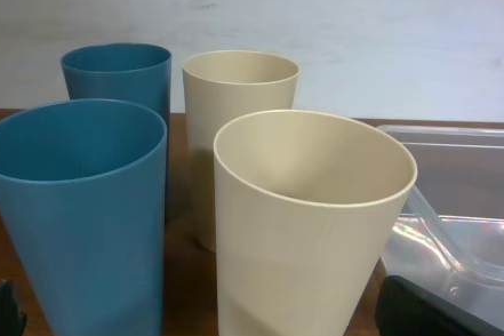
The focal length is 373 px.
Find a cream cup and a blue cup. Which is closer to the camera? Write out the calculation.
Cream cup: at (307, 240), depth ≈ 14.0 cm
Blue cup: at (80, 229), depth ≈ 16.1 cm
Compare the depths: 14.0 < 16.1
Closer to the camera: cream cup
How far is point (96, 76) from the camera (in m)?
0.27
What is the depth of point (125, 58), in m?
0.34
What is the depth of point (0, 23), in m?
0.59
